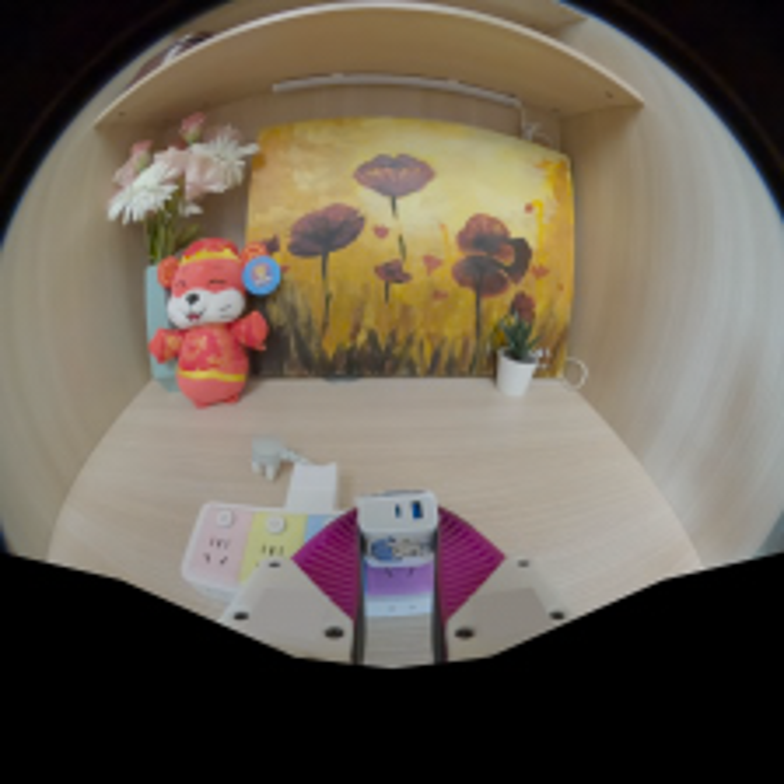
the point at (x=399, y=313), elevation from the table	97 mm
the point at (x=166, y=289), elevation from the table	166 mm
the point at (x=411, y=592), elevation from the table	39 mm
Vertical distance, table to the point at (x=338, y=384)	0 mm
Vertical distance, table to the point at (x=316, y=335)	68 mm
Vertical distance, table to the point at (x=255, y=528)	39 mm
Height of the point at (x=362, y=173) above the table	298 mm
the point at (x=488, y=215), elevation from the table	246 mm
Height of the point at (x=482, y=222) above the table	235 mm
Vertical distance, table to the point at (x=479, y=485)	0 mm
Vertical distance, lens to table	224 mm
